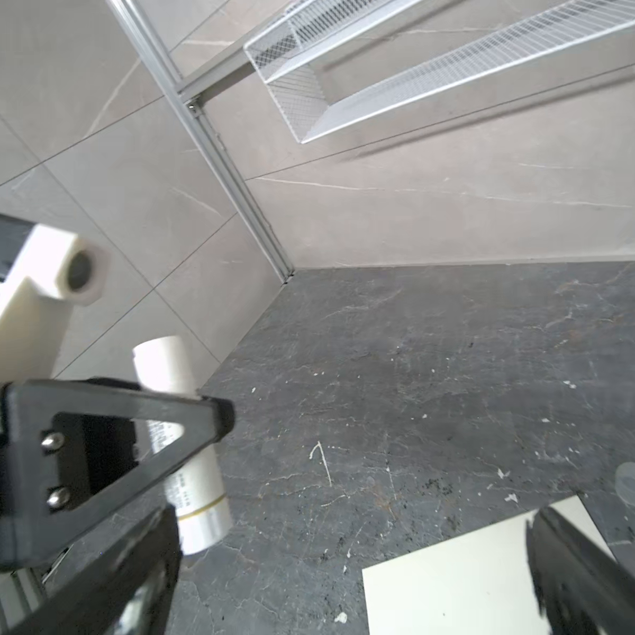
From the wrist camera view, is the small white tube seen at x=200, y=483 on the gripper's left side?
yes
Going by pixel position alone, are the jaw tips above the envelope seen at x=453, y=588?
yes
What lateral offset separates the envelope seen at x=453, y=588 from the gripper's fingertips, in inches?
right 3.6 in
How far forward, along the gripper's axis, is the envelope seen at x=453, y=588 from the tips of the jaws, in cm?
12.1 cm
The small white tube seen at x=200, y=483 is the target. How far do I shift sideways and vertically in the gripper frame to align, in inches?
left 2.8 in, down 2.0 in
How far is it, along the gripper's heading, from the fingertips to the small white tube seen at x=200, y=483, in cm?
5.5 cm
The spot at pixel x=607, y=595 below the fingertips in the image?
yes
